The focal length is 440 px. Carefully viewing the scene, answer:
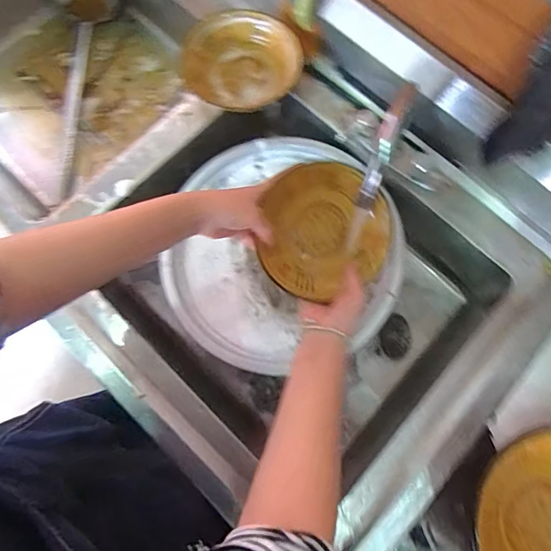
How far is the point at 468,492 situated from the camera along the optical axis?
544 mm

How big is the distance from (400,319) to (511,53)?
444 millimetres

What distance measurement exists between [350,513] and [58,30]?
1.024 metres

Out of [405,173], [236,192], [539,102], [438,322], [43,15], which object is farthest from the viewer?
[43,15]

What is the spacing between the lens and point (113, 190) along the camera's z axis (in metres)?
0.657

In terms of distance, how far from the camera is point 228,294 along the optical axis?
67.2 centimetres

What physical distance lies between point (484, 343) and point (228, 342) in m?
0.352

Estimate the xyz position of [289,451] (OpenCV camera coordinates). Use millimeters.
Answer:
(16, 161, 431)

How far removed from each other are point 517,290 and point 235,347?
403mm

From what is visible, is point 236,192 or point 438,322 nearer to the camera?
point 236,192

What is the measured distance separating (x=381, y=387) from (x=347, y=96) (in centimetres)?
47.7

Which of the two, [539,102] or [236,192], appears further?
[236,192]

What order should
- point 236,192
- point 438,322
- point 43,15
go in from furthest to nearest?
point 43,15 → point 438,322 → point 236,192

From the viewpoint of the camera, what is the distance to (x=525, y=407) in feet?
1.791

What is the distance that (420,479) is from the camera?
549 mm

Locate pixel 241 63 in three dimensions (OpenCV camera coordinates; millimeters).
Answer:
(-51, -333, 675)

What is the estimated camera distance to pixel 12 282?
1.351 ft

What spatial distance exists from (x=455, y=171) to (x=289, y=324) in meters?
0.331

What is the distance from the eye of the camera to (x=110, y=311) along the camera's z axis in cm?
63.2

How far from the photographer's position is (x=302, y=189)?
0.549 m

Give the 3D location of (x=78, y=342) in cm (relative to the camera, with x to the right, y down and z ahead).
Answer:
(-25.1, 8.3, 62.1)

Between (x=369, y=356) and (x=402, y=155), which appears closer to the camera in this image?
(x=402, y=155)

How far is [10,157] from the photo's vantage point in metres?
0.844
